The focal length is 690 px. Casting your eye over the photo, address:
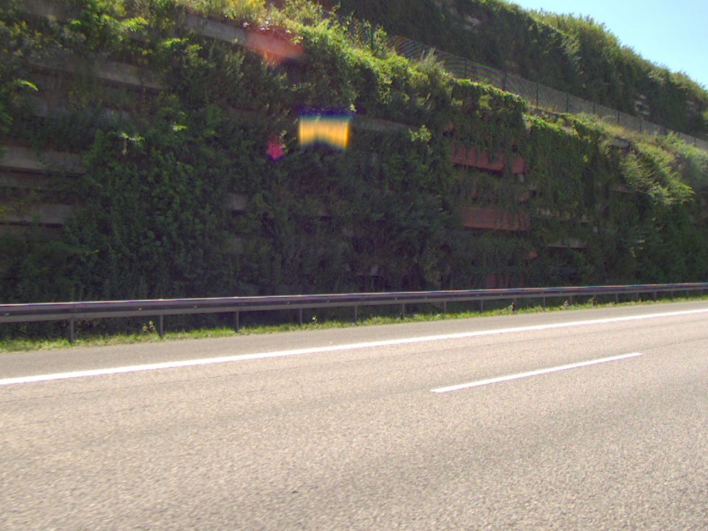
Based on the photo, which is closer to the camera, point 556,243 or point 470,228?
point 470,228

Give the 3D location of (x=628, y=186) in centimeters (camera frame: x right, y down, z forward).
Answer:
(1483, -413, 3946)

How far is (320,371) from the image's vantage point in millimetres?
9352

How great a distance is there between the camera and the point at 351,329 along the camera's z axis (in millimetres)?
15537

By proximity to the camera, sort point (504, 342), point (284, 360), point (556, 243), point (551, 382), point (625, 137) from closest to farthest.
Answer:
point (551, 382) → point (284, 360) → point (504, 342) → point (556, 243) → point (625, 137)

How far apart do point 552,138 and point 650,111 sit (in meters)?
27.6

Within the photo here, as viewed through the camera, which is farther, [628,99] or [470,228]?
[628,99]

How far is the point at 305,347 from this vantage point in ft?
41.2

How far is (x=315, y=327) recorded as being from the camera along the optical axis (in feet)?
52.5

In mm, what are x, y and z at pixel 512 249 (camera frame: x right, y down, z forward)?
(6479, -643, 29451)

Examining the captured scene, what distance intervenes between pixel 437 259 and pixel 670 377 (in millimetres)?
15977

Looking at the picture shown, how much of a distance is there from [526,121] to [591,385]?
24533 mm

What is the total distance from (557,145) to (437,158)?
10.2 meters

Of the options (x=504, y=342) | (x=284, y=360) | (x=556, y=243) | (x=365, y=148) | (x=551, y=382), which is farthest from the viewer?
(x=556, y=243)

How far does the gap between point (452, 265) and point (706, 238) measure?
2500 cm

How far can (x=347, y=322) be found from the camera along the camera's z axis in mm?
17151

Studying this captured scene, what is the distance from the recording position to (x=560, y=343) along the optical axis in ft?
44.3

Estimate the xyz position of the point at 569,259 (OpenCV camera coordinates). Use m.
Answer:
(9.65, -0.24, 32.53)

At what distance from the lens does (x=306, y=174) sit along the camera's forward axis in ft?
71.3

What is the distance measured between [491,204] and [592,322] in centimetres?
1148

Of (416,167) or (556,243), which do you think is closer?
(416,167)

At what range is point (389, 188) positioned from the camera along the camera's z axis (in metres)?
24.4

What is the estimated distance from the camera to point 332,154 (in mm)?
21235
